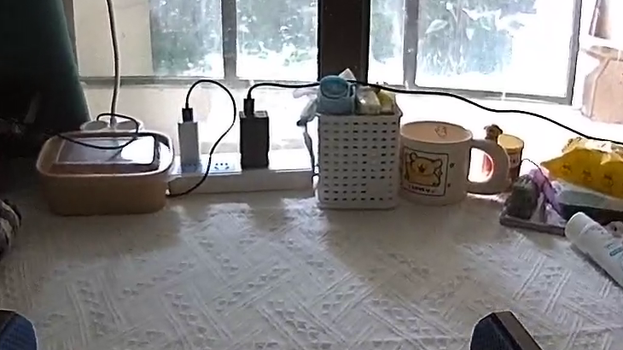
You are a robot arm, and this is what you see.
[request] Seen from the reverse side of a transparent slide of this photo, which side of the white tube near (x=616, y=258) is the large cartoon mug near (x=436, y=149) on: left or right?
[reply] right
[request] A person stands across from the camera looking straight at it. To that person, is the white tube near (x=616, y=258) on the right or left side of the large cartoon mug near (x=436, y=149)?
[reply] left
